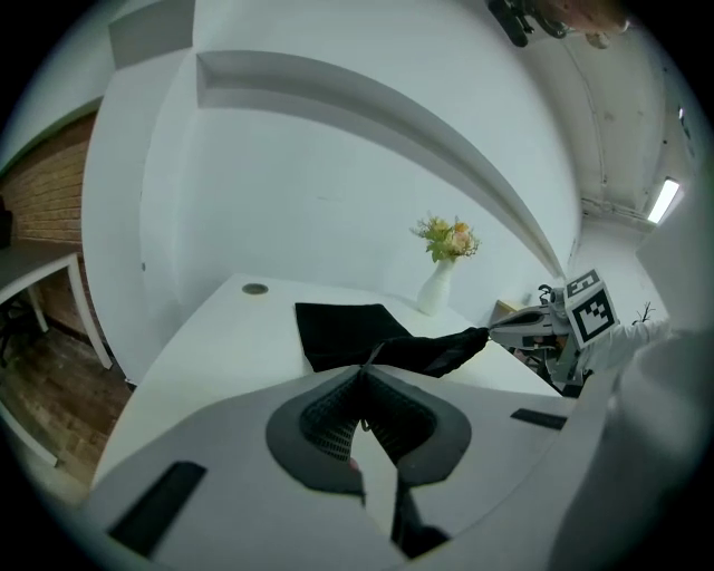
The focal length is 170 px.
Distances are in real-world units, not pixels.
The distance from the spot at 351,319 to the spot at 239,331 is 233 millimeters.
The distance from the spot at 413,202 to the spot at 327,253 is 459 millimeters.
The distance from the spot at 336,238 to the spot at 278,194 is 279 millimeters.
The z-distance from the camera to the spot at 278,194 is 536 millimeters.
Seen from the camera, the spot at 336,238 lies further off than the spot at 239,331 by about 422 millimeters.
